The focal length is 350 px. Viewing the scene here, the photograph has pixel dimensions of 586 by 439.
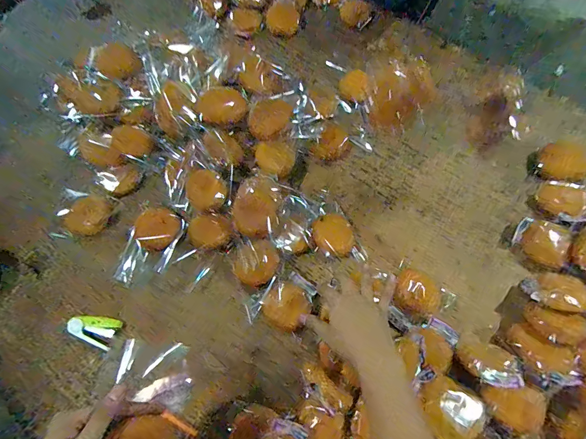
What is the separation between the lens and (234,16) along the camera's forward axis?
94.3 cm

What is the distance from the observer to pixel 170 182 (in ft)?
2.282

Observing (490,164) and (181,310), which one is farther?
(490,164)

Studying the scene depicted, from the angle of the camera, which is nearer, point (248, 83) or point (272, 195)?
point (272, 195)

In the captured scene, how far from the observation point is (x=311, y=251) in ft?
2.119

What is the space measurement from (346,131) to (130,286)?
1.756 feet

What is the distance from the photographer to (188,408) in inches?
21.98

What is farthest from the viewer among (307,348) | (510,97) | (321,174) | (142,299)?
(510,97)

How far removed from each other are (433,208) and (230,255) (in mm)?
410

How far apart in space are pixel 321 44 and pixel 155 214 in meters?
0.593

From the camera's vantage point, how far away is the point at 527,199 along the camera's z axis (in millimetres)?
699

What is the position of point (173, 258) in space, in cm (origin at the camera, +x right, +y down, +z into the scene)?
(-21.7, 7.0, 63.3)

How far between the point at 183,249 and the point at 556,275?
661 mm

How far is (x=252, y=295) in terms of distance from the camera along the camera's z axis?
62.4 cm

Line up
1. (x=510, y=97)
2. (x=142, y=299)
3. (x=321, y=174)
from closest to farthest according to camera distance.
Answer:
1. (x=142, y=299)
2. (x=321, y=174)
3. (x=510, y=97)

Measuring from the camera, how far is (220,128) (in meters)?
0.692

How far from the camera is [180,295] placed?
633 millimetres

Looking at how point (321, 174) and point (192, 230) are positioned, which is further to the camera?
point (321, 174)

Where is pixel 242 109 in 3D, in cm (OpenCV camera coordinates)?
(-10.3, -22.6, 71.7)

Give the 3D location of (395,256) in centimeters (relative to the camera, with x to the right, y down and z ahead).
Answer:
(19.1, 6.8, 64.8)

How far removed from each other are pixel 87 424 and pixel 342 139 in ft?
2.083

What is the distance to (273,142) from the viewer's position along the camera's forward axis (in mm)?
709

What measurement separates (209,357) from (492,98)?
0.831 m
